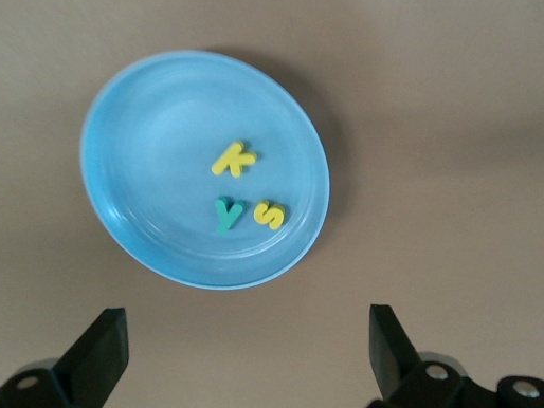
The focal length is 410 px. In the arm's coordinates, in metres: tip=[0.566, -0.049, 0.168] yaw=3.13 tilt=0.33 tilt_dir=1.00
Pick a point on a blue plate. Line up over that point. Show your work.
Blue plate: pixel (147, 123)
Going straight down, the gripper lands at: (300, 164)
Offset right in the image ≈ -0.120 m
Offset up in the image ≈ 0.030 m
Image right, in the arm's axes = (cos(yaw), sin(yaw)) = (cos(3.13), sin(3.13)) = (-1.000, 0.012)
Image up, in the arm's axes = (-sin(yaw), cos(yaw)) = (-0.012, -1.000)
Move = offset right × image right + offset up × image up = -0.120 × (-1.000, 0.012) + 0.030 × (-0.012, -1.000) = (0.120, -0.031) m
Target = tip + move = (0.566, -0.049) + (0.120, -0.031) = (0.686, -0.080) m
Length of the move = √(0.120² + (-0.031)²) = 0.124 m
Lined up to begin with (within 0.02 m)? 0.124 ≥ 0.02, so no
